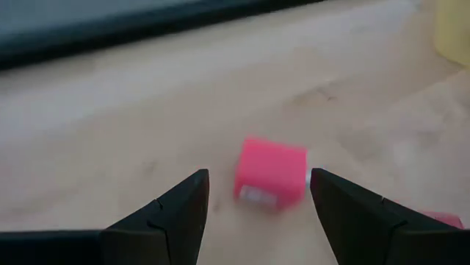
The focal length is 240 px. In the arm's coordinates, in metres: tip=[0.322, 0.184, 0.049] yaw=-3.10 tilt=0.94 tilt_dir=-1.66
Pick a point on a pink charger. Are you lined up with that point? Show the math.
Pink charger: pixel (272, 169)
Spot straight below the gripper: (238, 211)
Offset right in the image: about 0.014 m
Offset up in the image: about 0.014 m
Image right, in the arm's axes = (cos(yaw), sin(yaw)) = (cos(-3.10), sin(-3.10)) = (-0.999, -0.042)
Image up, in the arm's axes = (-sin(yaw), cos(yaw)) = (0.042, -0.999)
Move = offset right * image right + offset up * image up = 0.014 * (-0.999, -0.042) + 0.014 * (0.042, -0.999) = (-0.013, -0.015) m
Target = tip + move = (0.322, 0.184) + (-0.013, -0.015) = (0.309, 0.169) m
Distance to move = sqrt((-0.013)^2 + (-0.015)^2) = 0.01985 m
Lined up (within 0.02 m)? 0.01985 < 0.02, so yes
